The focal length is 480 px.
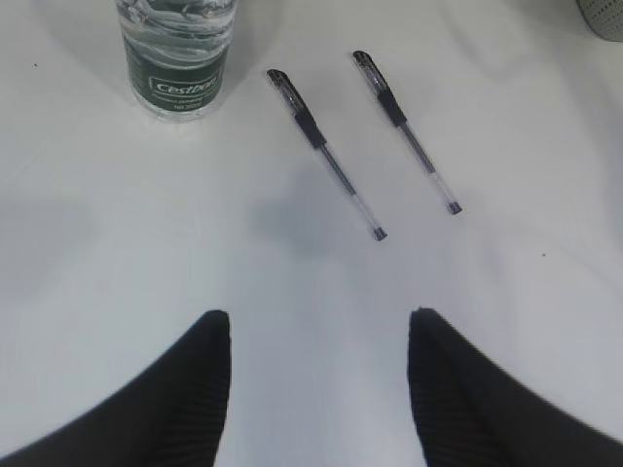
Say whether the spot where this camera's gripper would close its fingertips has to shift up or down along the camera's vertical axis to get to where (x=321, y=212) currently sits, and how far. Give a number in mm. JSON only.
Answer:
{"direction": "up", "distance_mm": 36}

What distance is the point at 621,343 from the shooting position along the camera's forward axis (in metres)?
0.39

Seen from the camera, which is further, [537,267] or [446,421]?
[537,267]

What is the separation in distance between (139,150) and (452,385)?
11.20 inches

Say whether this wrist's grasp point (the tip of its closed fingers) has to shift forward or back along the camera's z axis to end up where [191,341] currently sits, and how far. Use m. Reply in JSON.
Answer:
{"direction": "back", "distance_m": 0.021}

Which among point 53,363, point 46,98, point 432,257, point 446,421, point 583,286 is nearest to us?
point 446,421

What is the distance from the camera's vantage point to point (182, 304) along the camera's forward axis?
30.9 cm

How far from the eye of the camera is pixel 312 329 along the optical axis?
1.072 feet

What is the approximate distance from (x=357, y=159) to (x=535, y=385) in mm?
216

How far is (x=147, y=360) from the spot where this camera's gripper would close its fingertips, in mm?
211

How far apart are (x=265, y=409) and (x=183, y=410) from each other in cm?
24.2

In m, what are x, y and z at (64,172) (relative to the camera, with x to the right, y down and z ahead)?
(-0.157, -0.029, 0.307)

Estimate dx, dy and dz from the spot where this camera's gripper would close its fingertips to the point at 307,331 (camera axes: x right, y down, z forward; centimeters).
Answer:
(-0.6, 4.5, 20.5)

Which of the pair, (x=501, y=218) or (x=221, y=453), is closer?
(x=221, y=453)

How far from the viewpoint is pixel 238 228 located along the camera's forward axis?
0.33 metres

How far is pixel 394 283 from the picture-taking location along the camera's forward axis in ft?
1.15

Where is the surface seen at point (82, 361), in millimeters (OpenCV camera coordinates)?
(-136, 85, 287)

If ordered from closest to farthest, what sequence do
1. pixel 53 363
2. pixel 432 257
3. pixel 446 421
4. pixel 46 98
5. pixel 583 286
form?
pixel 446 421
pixel 53 363
pixel 46 98
pixel 432 257
pixel 583 286

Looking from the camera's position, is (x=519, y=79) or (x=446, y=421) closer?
(x=446, y=421)

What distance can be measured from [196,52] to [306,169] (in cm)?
12.5

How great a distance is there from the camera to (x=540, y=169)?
0.41 m

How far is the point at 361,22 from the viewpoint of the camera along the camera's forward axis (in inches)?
15.44

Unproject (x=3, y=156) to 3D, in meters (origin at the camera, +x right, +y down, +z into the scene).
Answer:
(-0.191, -0.038, 0.300)

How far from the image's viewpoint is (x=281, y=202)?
341mm

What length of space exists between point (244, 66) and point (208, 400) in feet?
0.98

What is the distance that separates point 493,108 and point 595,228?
0.436 feet

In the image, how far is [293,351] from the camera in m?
0.32
